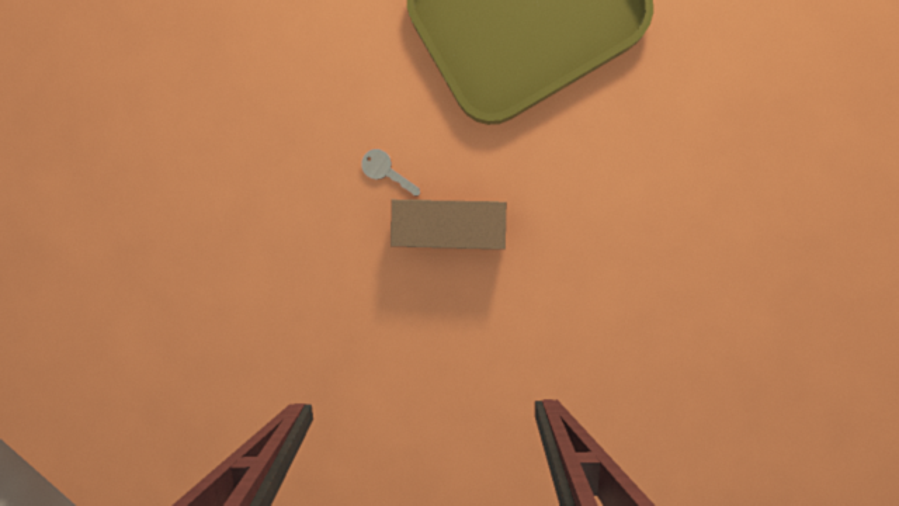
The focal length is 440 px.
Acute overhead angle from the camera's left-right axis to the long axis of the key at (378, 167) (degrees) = 44
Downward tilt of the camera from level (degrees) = 86
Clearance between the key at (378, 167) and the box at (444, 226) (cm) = 0.6
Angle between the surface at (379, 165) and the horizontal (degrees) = 0
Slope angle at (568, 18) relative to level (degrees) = 0
